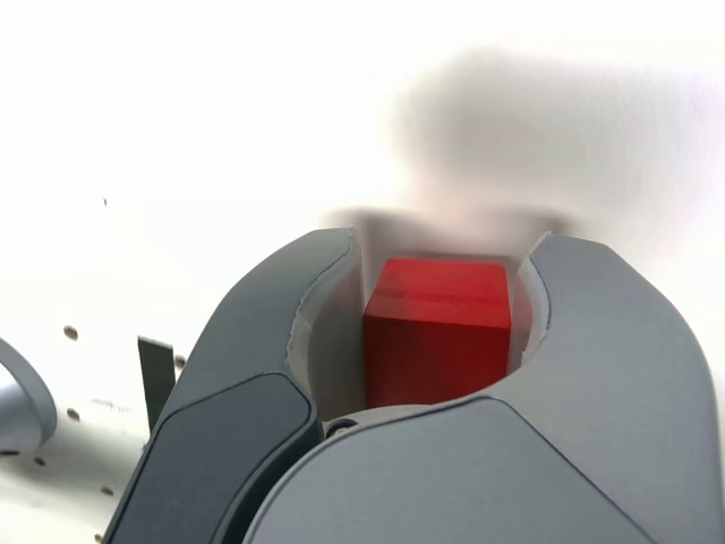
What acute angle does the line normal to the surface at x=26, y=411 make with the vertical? 38 degrees.
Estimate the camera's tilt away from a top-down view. 30 degrees.
